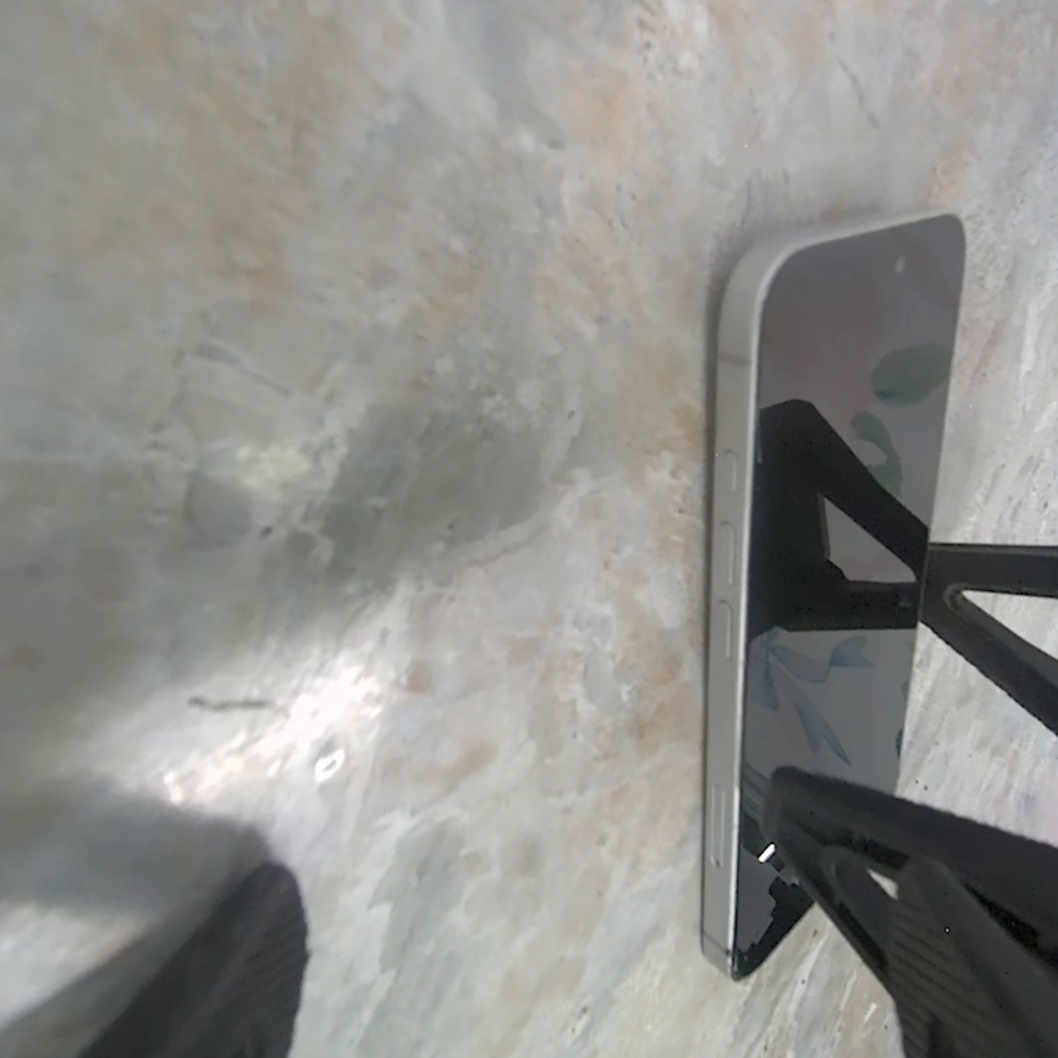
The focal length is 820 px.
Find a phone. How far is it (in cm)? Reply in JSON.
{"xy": [841, 303], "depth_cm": 14.2}
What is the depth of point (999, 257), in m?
0.209
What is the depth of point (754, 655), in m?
0.152
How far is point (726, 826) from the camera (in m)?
0.162
